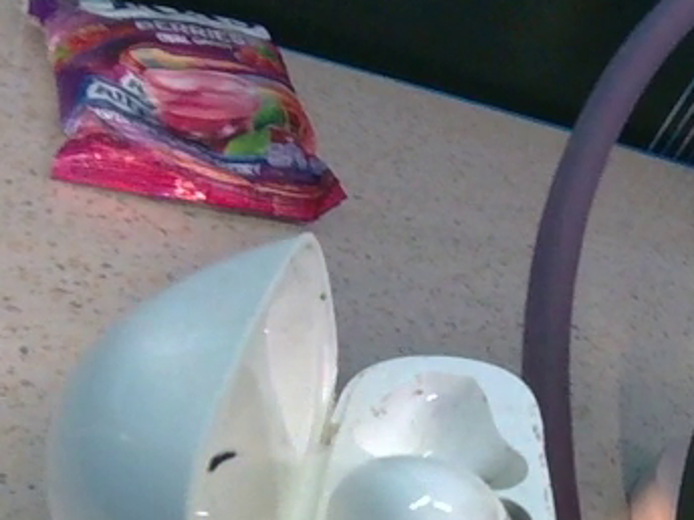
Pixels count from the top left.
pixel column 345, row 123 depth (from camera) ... 49.1 centimetres
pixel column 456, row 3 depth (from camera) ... 60.0 centimetres
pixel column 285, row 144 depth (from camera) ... 37.2 centimetres
